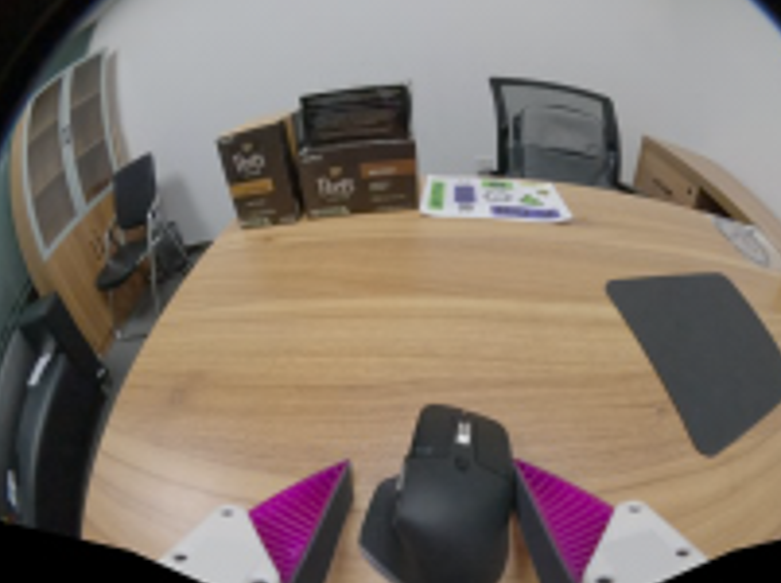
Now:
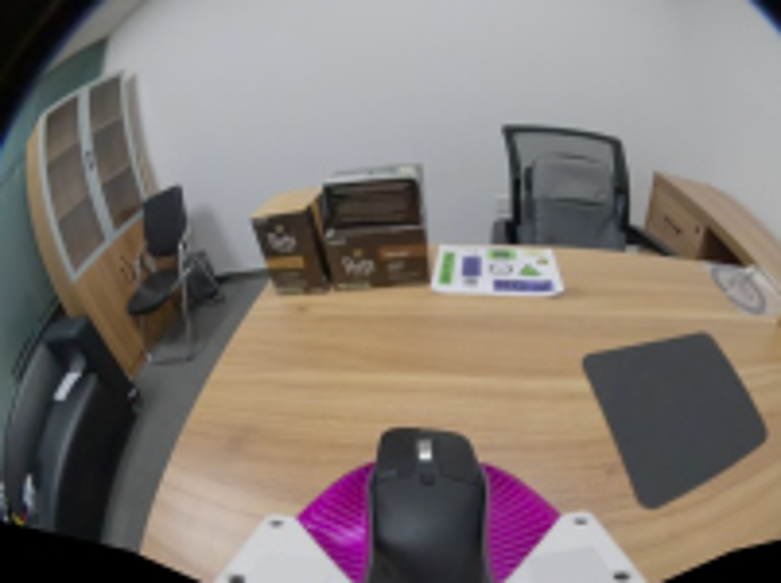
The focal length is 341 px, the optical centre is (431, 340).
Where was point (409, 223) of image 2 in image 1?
[397, 137]
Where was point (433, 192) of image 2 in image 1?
hidden
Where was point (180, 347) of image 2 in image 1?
[148, 322]
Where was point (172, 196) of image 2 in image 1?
[143, 164]
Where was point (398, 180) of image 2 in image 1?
[386, 87]
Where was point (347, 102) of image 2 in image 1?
[325, 62]
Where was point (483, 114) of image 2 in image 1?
[466, 74]
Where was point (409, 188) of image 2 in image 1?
[399, 96]
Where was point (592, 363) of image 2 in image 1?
[617, 290]
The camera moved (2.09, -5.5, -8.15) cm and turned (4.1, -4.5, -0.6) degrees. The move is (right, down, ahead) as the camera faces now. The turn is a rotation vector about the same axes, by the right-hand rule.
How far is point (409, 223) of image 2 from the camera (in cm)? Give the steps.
Match in image 1: (397, 137)
Lens distortion: too large to triangulate
Depth ≈ 44.9 cm
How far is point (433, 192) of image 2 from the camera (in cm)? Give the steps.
Match in image 1: hidden, so can't triangulate
Depth ≈ 159.3 cm
